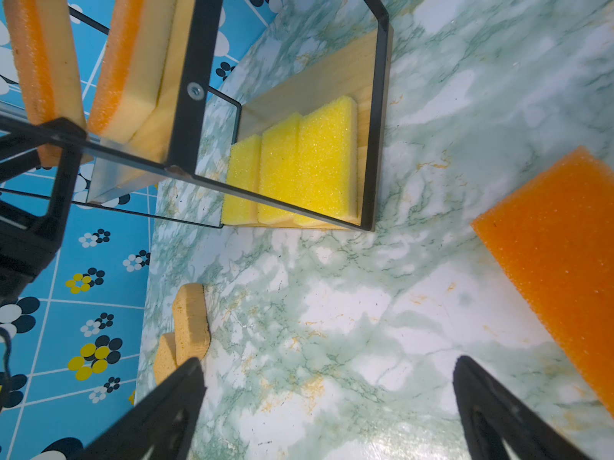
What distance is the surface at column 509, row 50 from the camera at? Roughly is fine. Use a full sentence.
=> Measured from the camera, the surface at column 509, row 50 is 175 mm away.
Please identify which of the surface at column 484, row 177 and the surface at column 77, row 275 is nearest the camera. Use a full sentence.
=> Looking at the surface at column 484, row 177 and the surface at column 77, row 275, what sits nearer the lens is the surface at column 484, row 177.
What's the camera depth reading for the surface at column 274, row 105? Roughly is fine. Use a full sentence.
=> The surface at column 274, row 105 has a depth from the camera of 375 mm.
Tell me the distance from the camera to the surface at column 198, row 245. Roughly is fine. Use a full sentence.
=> Seen from the camera, the surface at column 198, row 245 lies at a depth of 521 mm.
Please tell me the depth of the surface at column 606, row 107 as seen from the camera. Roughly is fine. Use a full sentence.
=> The surface at column 606, row 107 lies at roughly 135 mm from the camera.
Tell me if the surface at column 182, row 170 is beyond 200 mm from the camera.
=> no
